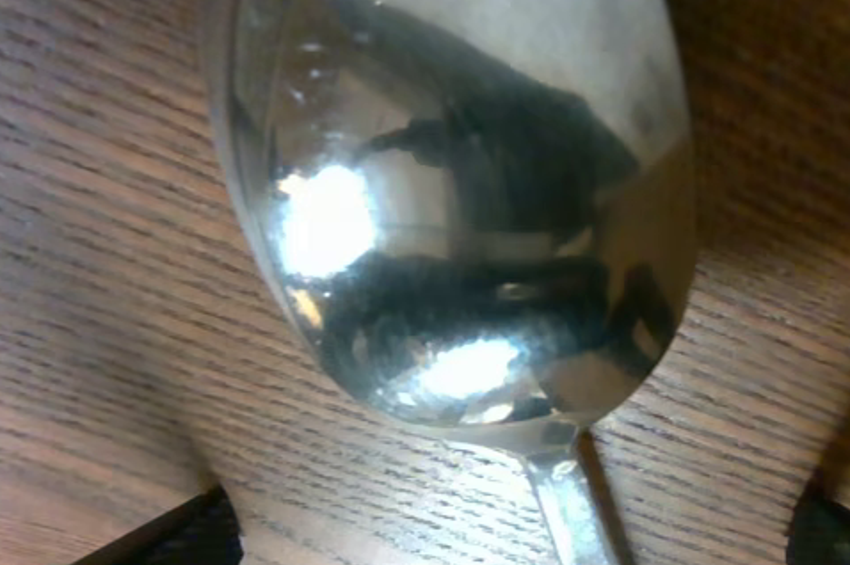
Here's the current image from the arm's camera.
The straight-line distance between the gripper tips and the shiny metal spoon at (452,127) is 69 millimeters.
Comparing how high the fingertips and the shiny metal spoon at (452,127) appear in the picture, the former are lower.
